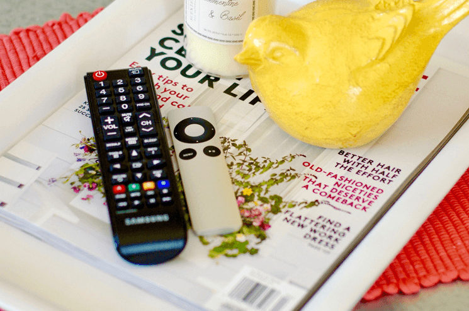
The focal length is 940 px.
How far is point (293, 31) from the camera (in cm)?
61.1
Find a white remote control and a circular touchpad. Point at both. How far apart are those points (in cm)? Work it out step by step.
White remote control: pixel (204, 171), depth ≈ 63.9 cm
Circular touchpad: pixel (194, 130), depth ≈ 67.0 cm
Difference across the image ≈ 3.0 cm
Depth difference = 67.0 - 63.9 = 3.1 cm
Total distance = sqrt(difference across the image^2 + depth difference^2) = sqrt(3.0^2 + 3.1^2) = 4.3 cm
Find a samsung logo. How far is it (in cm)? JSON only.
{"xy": [146, 219], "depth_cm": 59.5}
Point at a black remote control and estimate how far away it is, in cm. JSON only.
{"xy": [135, 166], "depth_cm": 62.2}
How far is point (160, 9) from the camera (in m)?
0.786
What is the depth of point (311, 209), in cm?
62.8
